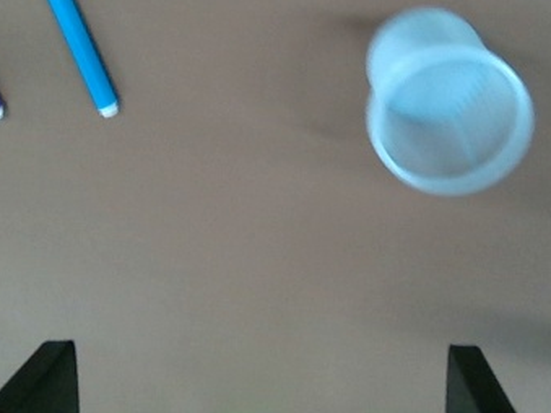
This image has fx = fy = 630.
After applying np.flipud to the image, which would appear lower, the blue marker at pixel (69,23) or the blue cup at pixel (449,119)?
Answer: The blue marker.
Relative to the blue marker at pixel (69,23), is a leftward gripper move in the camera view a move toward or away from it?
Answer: Toward.
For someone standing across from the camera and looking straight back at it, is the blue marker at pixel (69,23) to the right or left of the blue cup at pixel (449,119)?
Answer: Right.
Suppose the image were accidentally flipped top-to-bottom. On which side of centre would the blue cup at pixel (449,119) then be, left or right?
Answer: Right.
